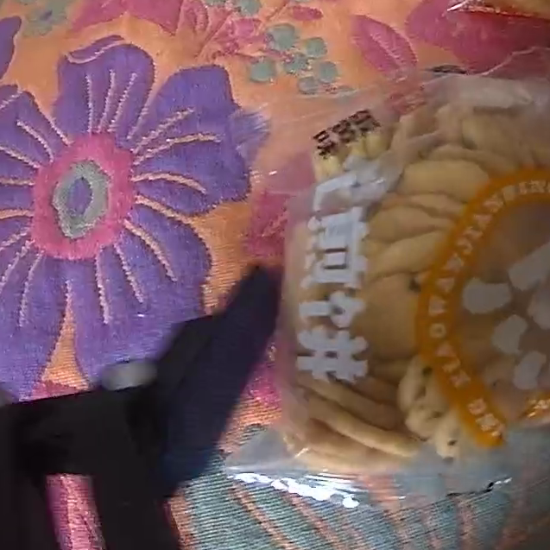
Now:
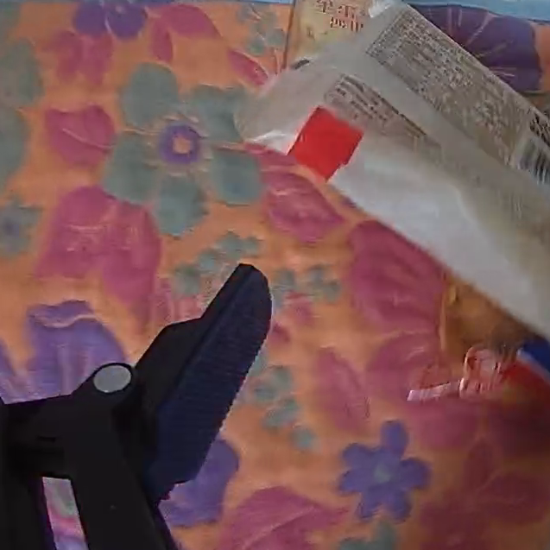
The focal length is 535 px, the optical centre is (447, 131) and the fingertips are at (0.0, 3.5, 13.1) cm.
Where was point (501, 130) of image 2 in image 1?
out of view
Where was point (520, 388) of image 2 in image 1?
out of view
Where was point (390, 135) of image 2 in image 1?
out of view
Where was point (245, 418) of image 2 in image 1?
[277, 90]
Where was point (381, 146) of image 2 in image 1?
out of view
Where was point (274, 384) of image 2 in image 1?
[306, 54]
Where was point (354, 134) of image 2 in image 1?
out of view
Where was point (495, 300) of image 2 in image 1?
out of view
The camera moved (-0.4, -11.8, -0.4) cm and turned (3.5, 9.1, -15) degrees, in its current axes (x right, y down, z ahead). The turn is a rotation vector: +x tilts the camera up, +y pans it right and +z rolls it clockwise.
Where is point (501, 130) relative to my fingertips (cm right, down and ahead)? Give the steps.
Match in image 1: out of view, so can't triangulate
Depth ≈ 20.5 cm
Right of the camera = (x - centre x) × depth / focal length = (501 - 447) × 20.5 / 535 = 2.1 cm
Down from the camera = (y - centre y) × depth / focal length = (130 - 131) × 20.5 / 535 = 0.0 cm
Offset = (right, down, depth) - fingertips = (2.1, 0.0, 20.5) - (0.0, 3.5, 13.1) = (2.1, -3.5, 7.4) cm
Between the fingers? no
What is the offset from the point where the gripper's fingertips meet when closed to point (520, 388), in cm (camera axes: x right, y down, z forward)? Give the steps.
Match in image 1: out of view, so can't triangulate
Depth ≈ 16.4 cm
Right of the camera ≈ 2.4 cm
Down from the camera ≈ 8.7 cm
Offset = (right, down, depth) - fingertips = (2.4, 8.7, 16.4) - (0.0, 3.5, 13.1) = (2.4, 5.2, 3.3) cm
Between the fingers? no
